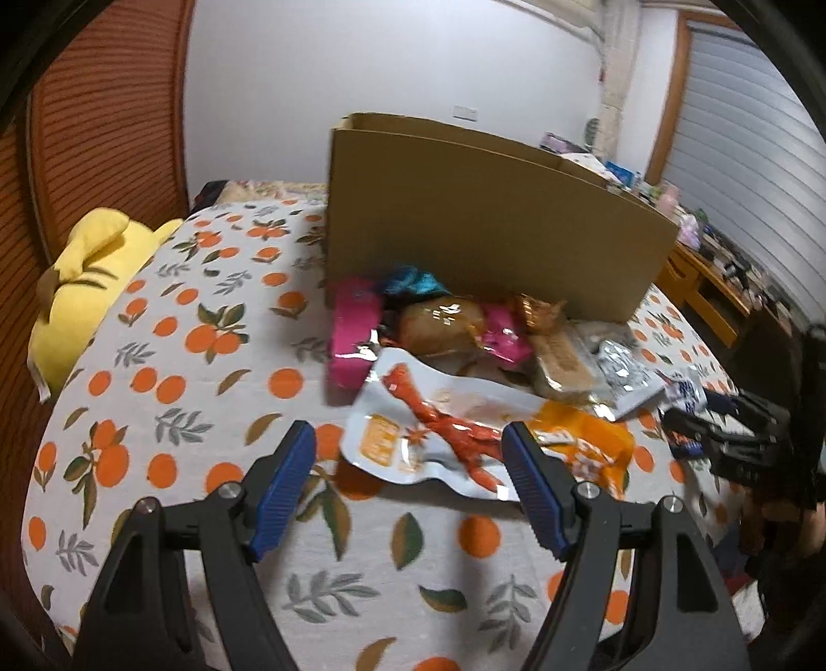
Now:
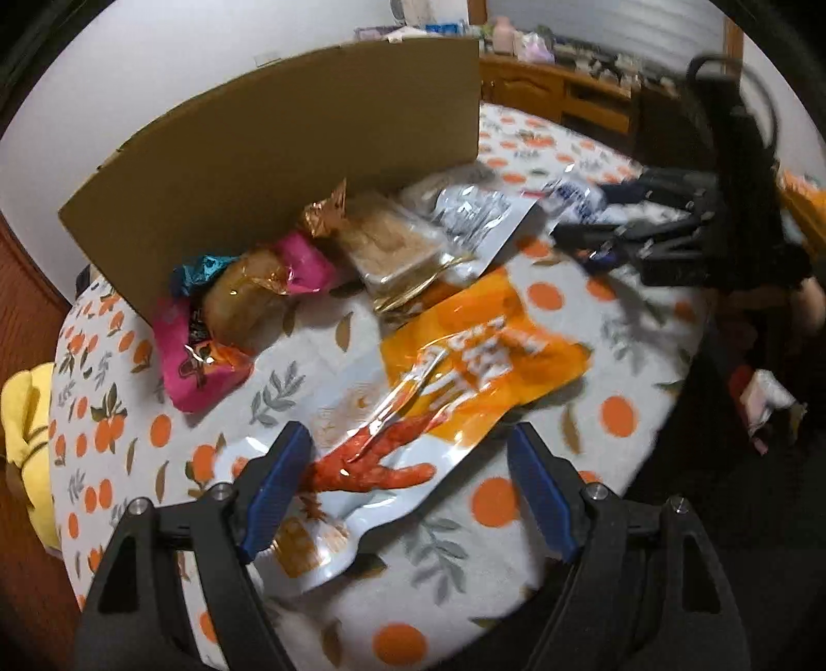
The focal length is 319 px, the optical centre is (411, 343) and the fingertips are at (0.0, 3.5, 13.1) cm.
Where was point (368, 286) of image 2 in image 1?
[541, 386]
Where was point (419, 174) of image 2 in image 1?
[587, 314]
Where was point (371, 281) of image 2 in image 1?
[550, 385]
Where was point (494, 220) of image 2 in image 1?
[635, 385]
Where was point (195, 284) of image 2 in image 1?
[407, 290]
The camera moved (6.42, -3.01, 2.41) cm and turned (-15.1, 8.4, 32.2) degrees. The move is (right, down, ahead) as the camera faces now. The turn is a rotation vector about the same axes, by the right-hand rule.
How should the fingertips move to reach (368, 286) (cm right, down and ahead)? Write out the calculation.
Same point in image 1: (541, 386)
Lens distortion: too large to triangulate
Depth by eye ≈ 15.7 cm
Right of the camera = (x - centre x) * depth / focal length = (368 - 411) * 15.7 / 319 = -2.1 cm
Down from the camera = (y - centre y) * depth / focal length = (286 - 343) * 15.7 / 319 = -2.8 cm
From the fingertips = (right, down, depth) - fingertips = (-2.1, -2.8, 15.7) - (0.0, 3.5, 13.1) = (-2.1, -6.3, 2.6) cm
Between the fingers? no
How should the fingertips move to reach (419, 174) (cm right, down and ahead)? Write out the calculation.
Same point in image 1: (587, 314)
Lens distortion: too large to triangulate
Depth by eye ≈ 23.5 cm
Right of the camera ≈ 0.7 cm
Down from the camera ≈ -13.8 cm
From the fingertips = (right, down, depth) - fingertips = (0.7, -13.8, 23.5) - (0.0, 3.5, 13.1) = (0.7, -17.3, 10.4) cm
Between the fingers? no
